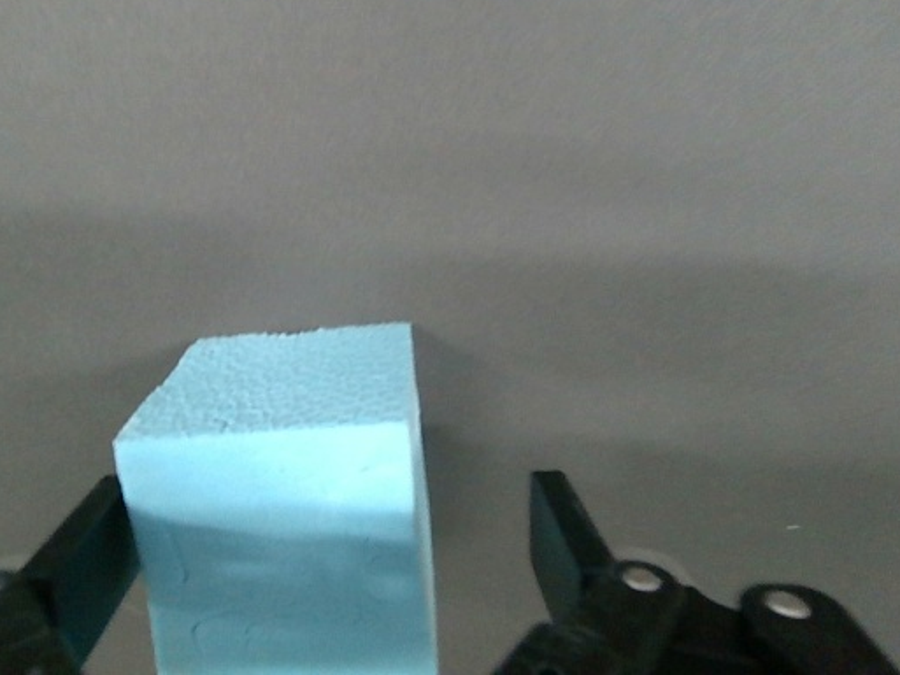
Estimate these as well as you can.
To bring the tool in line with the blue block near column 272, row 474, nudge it left.
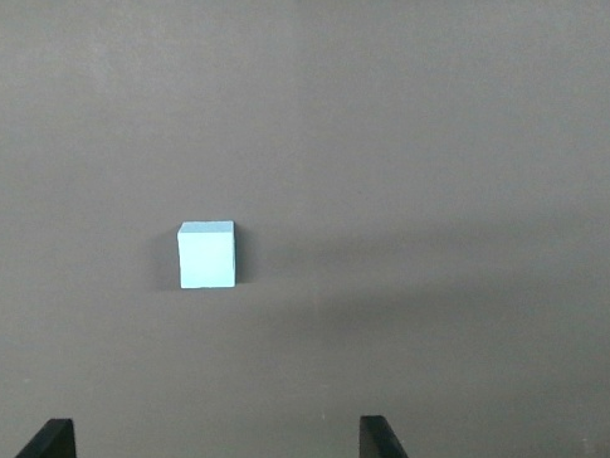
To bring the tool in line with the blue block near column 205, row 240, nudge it left.
